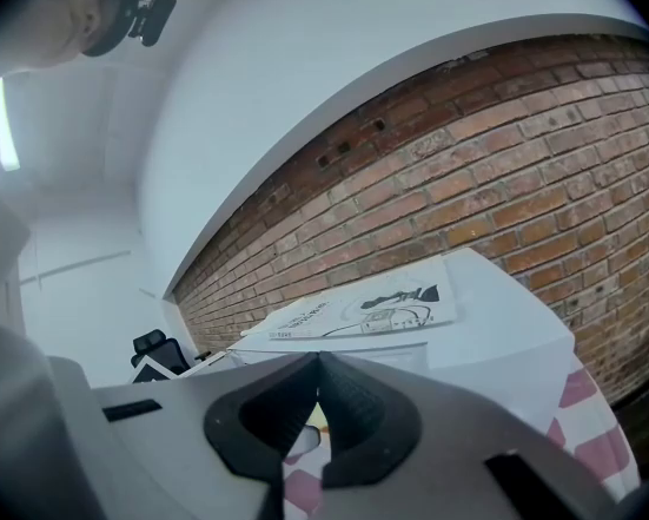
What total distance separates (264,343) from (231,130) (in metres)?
0.66

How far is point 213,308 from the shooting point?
1140 millimetres

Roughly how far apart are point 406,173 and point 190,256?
46.49 inches

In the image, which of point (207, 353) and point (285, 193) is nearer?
point (285, 193)

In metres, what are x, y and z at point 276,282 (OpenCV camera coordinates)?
(-0.203, 0.094, 0.727)

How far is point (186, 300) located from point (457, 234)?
2.07 metres

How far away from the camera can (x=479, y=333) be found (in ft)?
0.30

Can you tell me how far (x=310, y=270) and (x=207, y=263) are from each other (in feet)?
2.66

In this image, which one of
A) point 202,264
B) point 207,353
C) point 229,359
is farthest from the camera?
point 207,353

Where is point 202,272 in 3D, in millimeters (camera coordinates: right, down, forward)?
(-864, 88, 1109)

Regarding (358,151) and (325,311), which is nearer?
(325,311)

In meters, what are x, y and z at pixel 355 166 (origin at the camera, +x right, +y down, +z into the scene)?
(0.087, -0.264, 0.469)

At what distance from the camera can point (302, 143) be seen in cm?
46.8

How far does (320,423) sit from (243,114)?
2.668ft

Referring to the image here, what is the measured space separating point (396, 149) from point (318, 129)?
0.22 metres

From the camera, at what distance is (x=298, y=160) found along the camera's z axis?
55.2 centimetres

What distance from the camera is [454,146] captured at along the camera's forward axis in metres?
0.34

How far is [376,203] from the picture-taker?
46.5 cm

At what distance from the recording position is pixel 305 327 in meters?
0.22

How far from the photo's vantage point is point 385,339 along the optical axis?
13.8cm

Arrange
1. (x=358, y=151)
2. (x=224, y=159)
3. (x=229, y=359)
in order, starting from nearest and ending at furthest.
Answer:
1. (x=229, y=359)
2. (x=358, y=151)
3. (x=224, y=159)

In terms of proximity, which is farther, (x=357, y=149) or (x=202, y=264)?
(x=202, y=264)

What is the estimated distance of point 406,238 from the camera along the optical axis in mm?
443
